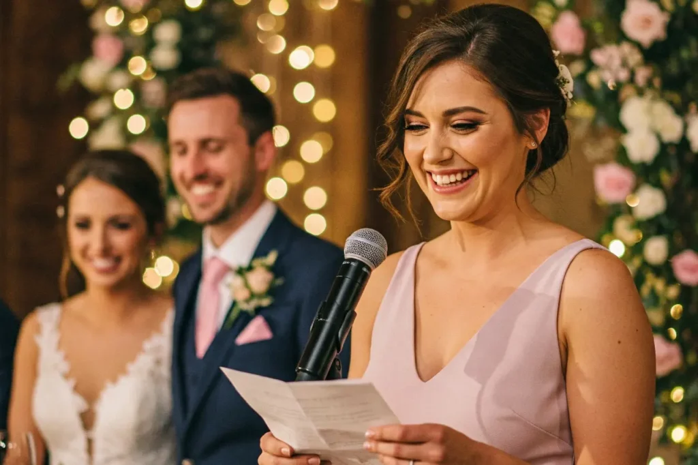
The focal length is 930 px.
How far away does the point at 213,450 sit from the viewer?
9.03 ft

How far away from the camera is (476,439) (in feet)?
5.72

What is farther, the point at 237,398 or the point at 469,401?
the point at 237,398

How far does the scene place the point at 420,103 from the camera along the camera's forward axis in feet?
5.80

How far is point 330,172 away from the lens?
5090mm

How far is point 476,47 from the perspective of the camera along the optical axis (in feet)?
5.74

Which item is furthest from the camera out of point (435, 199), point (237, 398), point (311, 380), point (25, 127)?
point (25, 127)

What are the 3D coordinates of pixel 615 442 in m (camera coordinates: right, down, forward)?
(0.46, 0.36, 1.62)

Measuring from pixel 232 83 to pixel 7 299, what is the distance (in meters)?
2.42

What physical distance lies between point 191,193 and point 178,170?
102 mm

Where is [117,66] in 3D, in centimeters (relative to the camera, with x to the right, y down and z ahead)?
(-103, -74, 414)

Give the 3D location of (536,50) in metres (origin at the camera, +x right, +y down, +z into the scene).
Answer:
(0.35, -0.34, 1.76)

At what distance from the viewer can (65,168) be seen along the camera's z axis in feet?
16.2

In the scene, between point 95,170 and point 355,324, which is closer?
point 355,324

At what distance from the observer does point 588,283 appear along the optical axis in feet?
5.52

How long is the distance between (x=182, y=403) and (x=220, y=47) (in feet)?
6.30

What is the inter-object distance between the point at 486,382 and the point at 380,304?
0.33 metres

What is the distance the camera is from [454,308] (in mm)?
1890

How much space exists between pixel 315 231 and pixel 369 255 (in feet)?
11.4

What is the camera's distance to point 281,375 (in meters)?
2.67

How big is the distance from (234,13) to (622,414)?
303 cm

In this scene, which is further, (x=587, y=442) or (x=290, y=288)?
(x=290, y=288)

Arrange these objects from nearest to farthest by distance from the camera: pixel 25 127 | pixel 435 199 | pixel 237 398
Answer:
1. pixel 435 199
2. pixel 237 398
3. pixel 25 127
